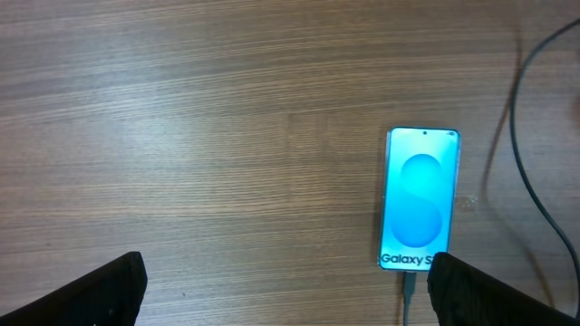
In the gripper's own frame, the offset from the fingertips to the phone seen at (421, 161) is 129 mm right, 52 mm down and 188 mm forward.
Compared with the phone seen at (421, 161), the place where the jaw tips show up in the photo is lower.
